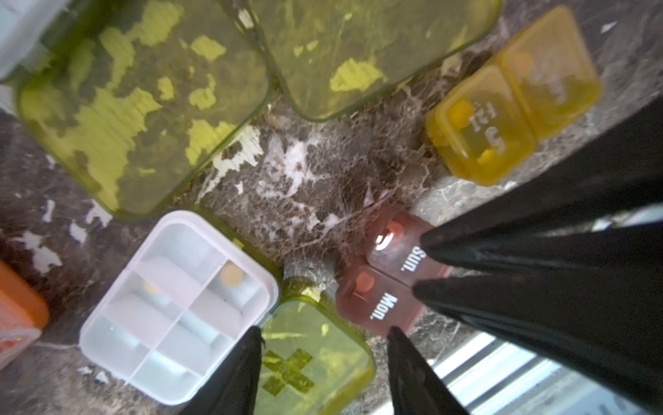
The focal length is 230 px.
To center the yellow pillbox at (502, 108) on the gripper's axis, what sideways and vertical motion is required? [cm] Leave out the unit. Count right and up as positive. (7.2, 7.9)
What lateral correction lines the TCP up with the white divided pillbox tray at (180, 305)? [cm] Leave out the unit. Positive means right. -6.7
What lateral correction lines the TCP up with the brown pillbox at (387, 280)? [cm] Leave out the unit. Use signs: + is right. 3.0
